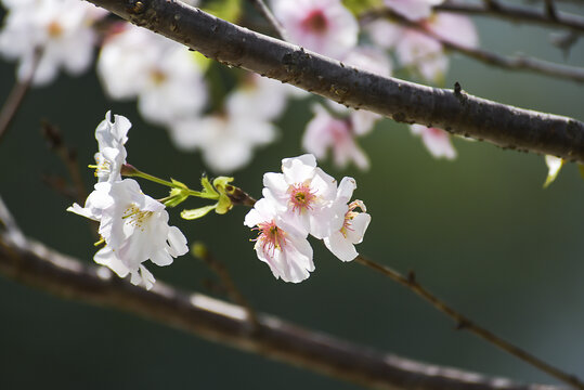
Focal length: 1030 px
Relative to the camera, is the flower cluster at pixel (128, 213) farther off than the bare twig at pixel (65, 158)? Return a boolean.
False
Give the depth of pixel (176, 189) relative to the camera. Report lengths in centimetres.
Approx. 38.2 centimetres
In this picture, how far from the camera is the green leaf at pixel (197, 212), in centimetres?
Approx. 38.0 centimetres
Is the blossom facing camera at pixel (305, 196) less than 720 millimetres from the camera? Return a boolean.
True
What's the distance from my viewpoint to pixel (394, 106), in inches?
Approx. 14.6 inches
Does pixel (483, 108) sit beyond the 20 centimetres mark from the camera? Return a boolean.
True
